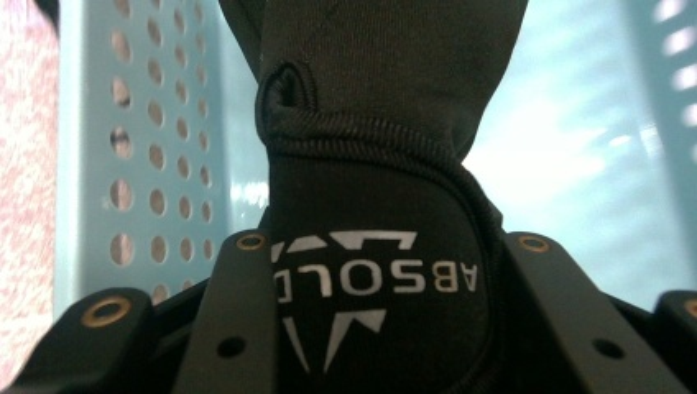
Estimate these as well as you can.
[request] Tell me the distance between the camera and the surface at <311, 127>. (in metres)
[reply] 0.074 meters.
[request] What depth would a depth sensor at the camera report for the surface at <530, 286>? (in metres)
[reply] 0.065 meters.
[request] At what distance from the camera does the surface at <467, 192> appear? (in metres)
[reply] 0.077 meters.
[request] What distance separates the surface at <311, 127> from the surface at <692, 230>? (in metres)
[reply] 0.167 meters.
[request] Could you estimate how far the surface at <485, 312> is from the camera? (in metres)
[reply] 0.068 meters.
[request] depth of the surface at <554, 286>
(in metres)
[reply] 0.065 meters.
[request] camera to the surface at <692, 230> distance pls
(in metres)
[reply] 0.145 meters.
[request] Need depth of the surface at <648, 189> from the camera. (in metres)
[reply] 0.151 meters.
